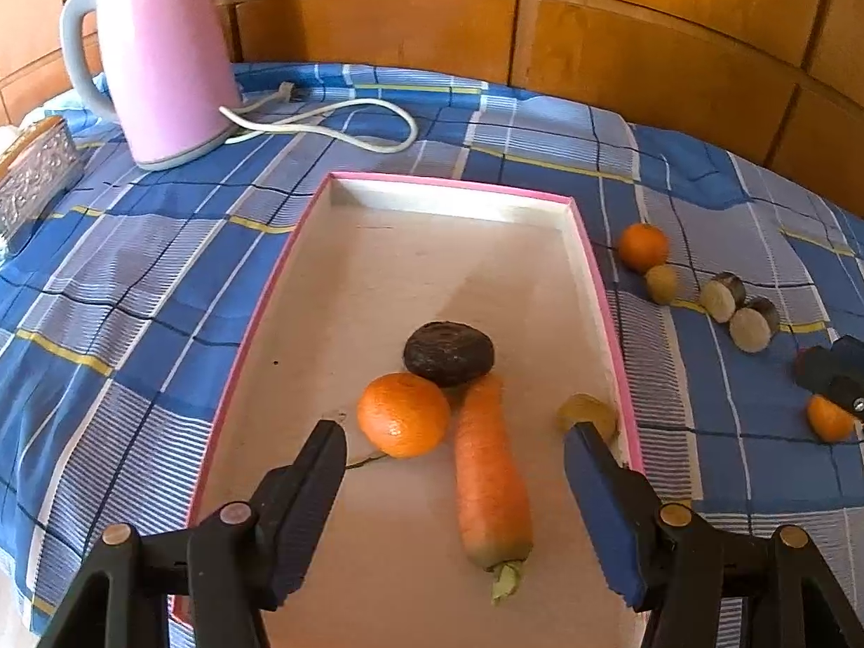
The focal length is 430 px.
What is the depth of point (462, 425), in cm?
18.8
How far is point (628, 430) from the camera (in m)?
0.183
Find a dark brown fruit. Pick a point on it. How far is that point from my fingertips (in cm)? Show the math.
Where the fingertips would meet: pixel (452, 426), depth ~ 13.1 cm
Dark brown fruit: pixel (447, 355), depth ~ 20.2 cm
Forward = object depth - fingertip depth = 20.2 - 13.1 = 7.1 cm
Right of the fingertips ~ -0.2 cm
Down from the fingertips ~ -1.5 cm
Straight-line distance = sqrt(forward**2 + right**2 + down**2) = sqrt(7.1**2 + (-0.2)**2 + (-1.5)**2) = 7.3 cm
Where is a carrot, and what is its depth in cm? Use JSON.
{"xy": [494, 510], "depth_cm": 15.3}
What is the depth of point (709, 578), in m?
0.053
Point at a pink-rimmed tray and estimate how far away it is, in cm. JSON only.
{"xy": [381, 257], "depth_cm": 28.2}
